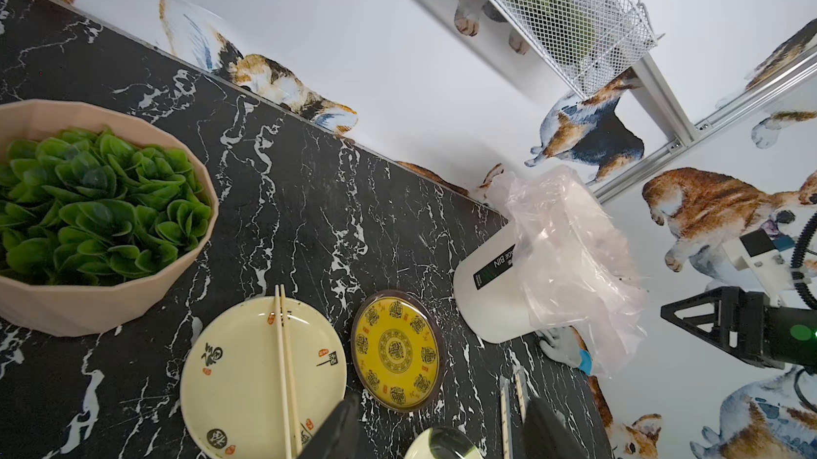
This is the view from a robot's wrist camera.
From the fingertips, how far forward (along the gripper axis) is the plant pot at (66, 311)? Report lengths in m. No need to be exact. 0.10 meters.
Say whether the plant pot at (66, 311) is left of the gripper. yep
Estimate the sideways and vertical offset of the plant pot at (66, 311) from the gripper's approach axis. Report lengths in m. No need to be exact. 0.24 meters left, then 0.05 meters down.
